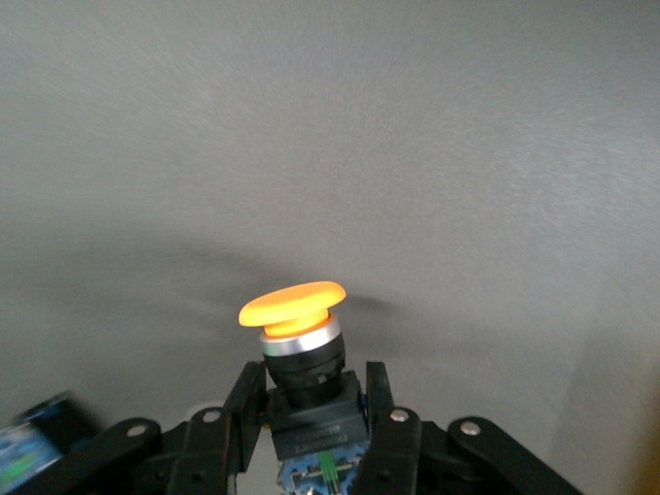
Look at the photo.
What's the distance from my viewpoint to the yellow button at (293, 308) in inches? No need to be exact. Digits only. 5
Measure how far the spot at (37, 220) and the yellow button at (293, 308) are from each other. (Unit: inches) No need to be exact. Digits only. 6
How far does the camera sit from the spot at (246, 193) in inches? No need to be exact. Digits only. 8
